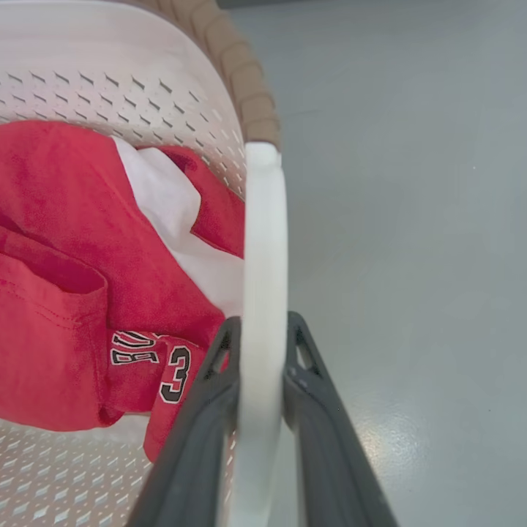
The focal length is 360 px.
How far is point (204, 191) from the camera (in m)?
0.19
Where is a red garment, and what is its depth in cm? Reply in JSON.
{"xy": [66, 320], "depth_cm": 17.2}
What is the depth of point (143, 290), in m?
0.18
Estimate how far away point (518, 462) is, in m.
0.21
